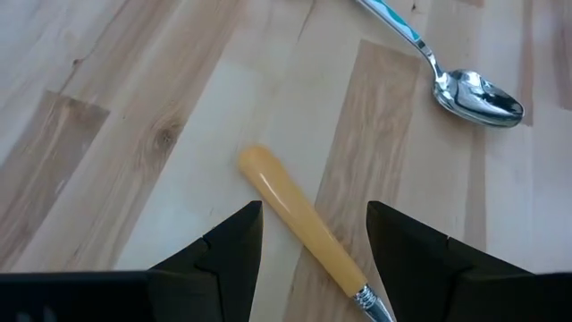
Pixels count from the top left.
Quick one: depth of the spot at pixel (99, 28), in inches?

roughly 7.4 in

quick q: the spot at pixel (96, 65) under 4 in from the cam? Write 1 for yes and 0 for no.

0

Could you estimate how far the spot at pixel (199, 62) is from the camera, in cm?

roughly 18.7 cm

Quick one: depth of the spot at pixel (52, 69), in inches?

roughly 6.8 in

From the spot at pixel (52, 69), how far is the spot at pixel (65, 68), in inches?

roughly 0.3 in

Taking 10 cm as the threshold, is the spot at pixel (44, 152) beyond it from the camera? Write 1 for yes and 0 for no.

1

